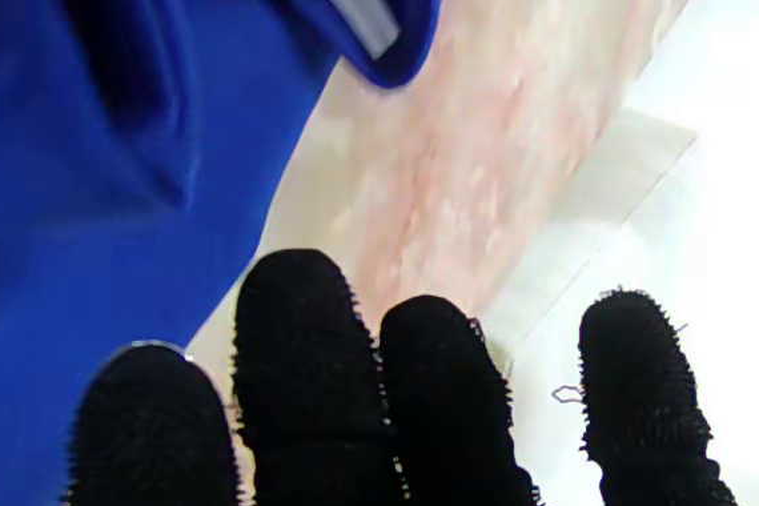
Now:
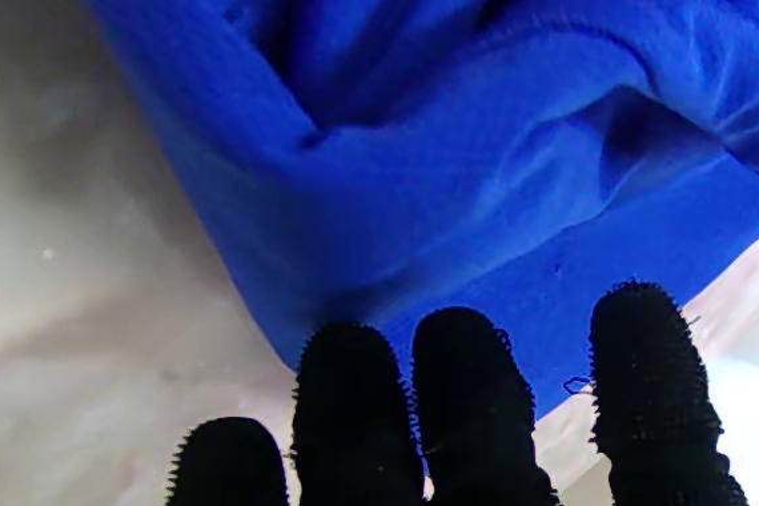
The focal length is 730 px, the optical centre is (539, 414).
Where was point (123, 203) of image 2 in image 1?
out of view
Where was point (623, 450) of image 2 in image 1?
on the gripper
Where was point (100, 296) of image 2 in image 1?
out of view
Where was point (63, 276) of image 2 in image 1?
out of view
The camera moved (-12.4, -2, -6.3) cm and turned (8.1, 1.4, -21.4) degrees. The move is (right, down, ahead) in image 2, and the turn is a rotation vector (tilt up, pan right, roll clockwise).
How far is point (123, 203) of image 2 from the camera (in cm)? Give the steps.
Same point in image 1: out of view, so can't triangulate
Depth ~ 12.3 cm
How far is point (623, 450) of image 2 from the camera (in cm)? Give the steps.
Same point in image 1: it moves with the camera, so can't triangulate
Depth ~ 10.9 cm
